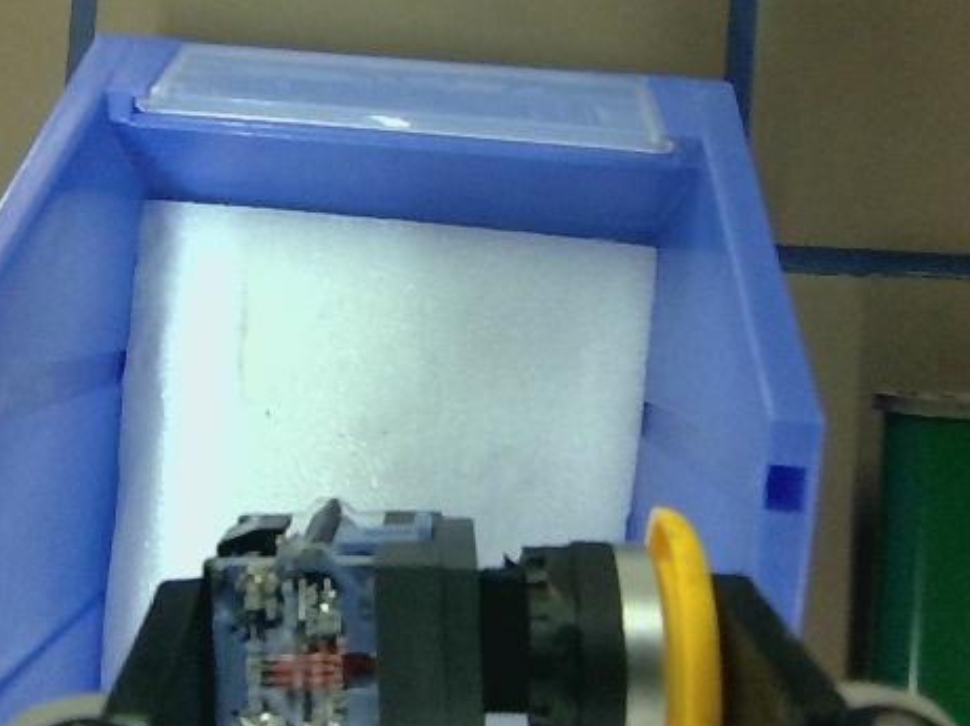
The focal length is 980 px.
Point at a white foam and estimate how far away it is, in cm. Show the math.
Position in the image: (373, 363)
Edges: (122, 438), (631, 481)
Span in the image = sqrt((631 - 122)^2 + (481 - 438)^2) = 511 px
True span: about 16.8 cm
Distance = focal length * true span / span in the image = 980 * 16.8 / 511 = 32.2 cm
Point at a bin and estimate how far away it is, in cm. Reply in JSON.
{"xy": [550, 152], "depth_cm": 28.7}
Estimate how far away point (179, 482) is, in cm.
32.3
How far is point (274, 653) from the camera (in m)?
0.139
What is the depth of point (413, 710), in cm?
13.4
